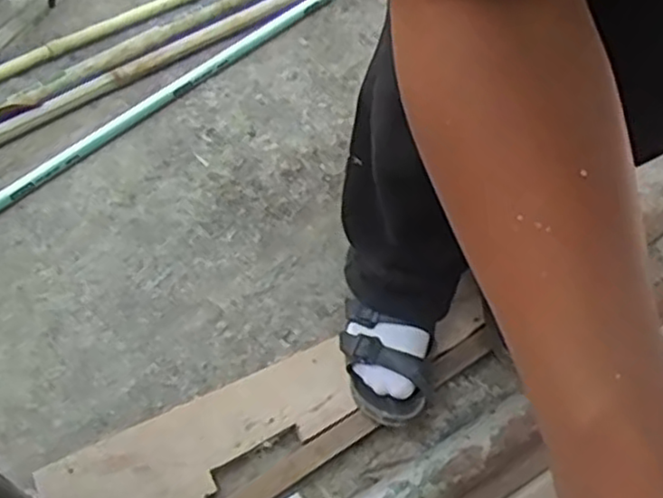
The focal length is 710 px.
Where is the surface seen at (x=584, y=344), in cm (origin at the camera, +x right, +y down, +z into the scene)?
(9.3, 3.5, 27.3)

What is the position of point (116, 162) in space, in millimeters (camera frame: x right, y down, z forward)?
(-341, -137, 1097)

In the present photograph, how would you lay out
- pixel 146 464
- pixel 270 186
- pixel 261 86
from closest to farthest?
pixel 146 464 → pixel 270 186 → pixel 261 86

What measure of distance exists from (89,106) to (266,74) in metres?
0.32

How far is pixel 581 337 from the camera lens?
10.80 inches

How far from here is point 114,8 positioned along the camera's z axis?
1300mm

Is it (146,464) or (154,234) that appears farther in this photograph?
(154,234)

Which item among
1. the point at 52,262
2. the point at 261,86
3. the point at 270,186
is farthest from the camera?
the point at 261,86

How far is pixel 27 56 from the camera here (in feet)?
3.88

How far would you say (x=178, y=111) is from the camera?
117.2cm

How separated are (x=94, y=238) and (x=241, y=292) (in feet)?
0.77

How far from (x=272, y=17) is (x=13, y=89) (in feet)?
1.58

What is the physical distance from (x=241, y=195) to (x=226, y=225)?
0.196 ft

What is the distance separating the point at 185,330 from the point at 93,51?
0.56 m

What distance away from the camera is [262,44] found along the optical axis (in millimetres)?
1277

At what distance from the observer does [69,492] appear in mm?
800

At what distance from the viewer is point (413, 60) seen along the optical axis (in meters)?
0.30

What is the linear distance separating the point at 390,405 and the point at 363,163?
30.0 cm

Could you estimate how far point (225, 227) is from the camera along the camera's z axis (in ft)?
3.47

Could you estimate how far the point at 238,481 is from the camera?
0.84 m

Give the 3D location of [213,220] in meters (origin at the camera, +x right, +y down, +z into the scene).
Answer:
(-0.179, -0.044, 1.065)

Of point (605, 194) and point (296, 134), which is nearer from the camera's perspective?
point (605, 194)

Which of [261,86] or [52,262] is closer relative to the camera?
[52,262]
